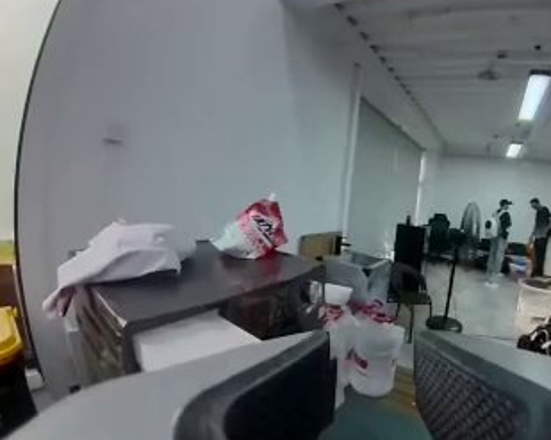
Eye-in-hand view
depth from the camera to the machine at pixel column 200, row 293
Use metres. Maybe 0.57 m.
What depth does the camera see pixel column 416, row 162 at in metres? It's 4.74 m away.
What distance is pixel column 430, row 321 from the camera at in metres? Somewhere near 2.39 m.
